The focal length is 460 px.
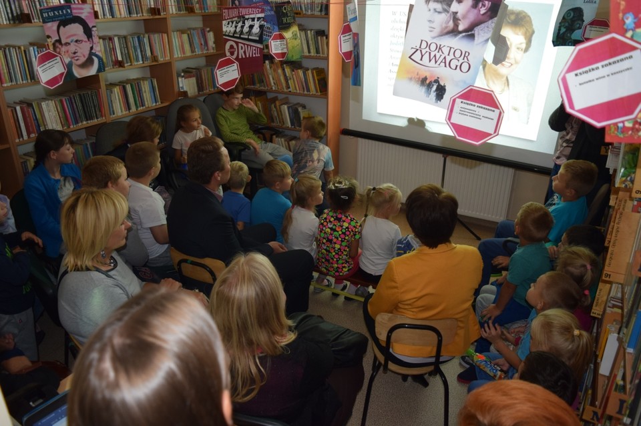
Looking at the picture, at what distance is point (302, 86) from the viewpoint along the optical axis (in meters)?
4.80

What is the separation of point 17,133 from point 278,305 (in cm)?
290

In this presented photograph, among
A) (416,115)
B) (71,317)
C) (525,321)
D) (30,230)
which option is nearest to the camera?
(71,317)

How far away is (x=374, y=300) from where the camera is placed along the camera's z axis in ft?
6.72

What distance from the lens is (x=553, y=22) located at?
3.25 m

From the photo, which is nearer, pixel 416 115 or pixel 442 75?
pixel 442 75

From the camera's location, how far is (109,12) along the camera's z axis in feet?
12.4

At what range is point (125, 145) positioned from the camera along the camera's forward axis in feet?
11.5

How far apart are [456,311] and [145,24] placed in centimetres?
395

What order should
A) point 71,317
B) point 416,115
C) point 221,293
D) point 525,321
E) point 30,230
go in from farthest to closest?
point 416,115 → point 30,230 → point 525,321 → point 71,317 → point 221,293

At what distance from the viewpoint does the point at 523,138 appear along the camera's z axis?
12.5ft

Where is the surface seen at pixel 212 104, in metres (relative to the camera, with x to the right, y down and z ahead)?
(-1.10, -1.11, 4.69)

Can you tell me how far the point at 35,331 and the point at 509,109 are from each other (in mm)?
3674

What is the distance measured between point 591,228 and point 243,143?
10.3 feet

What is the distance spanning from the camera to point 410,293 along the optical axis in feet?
6.25

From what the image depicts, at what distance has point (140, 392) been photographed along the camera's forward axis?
1.91 ft

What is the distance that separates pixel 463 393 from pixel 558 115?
2042 millimetres

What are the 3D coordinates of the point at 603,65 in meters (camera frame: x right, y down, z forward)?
(0.66, -0.34, 1.07)

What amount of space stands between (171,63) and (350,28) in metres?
2.33

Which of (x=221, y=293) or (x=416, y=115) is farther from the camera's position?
(x=416, y=115)

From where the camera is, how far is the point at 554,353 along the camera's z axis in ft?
5.44

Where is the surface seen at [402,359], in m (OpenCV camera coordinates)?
(0.36, 0.64, 2.01)

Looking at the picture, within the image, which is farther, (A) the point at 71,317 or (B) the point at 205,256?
(B) the point at 205,256
